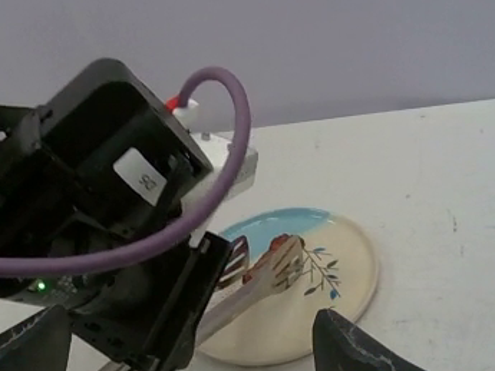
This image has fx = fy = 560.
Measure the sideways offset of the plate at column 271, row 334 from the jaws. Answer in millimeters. 59 mm right
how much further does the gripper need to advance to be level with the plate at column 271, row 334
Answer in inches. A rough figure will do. 7 in
